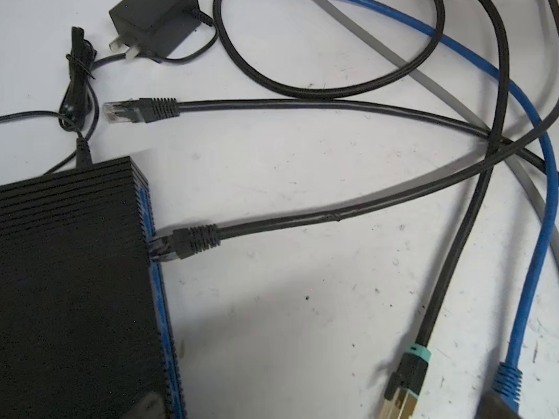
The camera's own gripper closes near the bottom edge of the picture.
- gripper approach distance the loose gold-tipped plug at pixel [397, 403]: 49mm
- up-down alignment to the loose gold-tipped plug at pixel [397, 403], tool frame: down 66mm
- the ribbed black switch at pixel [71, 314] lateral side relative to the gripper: left
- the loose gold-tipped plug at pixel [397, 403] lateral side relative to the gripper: right
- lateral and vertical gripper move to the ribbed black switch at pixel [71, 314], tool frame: left 106mm and down 21mm
